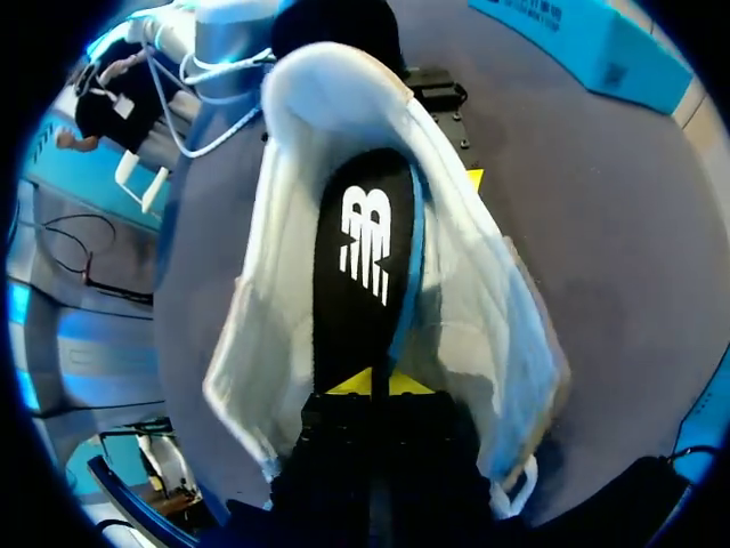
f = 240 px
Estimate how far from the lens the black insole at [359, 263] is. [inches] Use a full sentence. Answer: The distance from the camera to the black insole at [359, 263] is 4.2 inches.
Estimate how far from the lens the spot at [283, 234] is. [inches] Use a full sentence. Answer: The distance from the camera to the spot at [283, 234] is 3.6 inches.
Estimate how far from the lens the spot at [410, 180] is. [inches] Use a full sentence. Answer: The distance from the camera to the spot at [410, 180] is 4.0 inches.
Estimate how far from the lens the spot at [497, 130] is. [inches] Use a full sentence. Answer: The distance from the camera to the spot at [497, 130] is 6.0 inches.
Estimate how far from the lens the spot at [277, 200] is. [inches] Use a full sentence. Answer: The distance from the camera to the spot at [277, 200] is 3.3 inches.
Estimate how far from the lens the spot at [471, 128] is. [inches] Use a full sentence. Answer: The distance from the camera to the spot at [471, 128] is 6.2 inches.
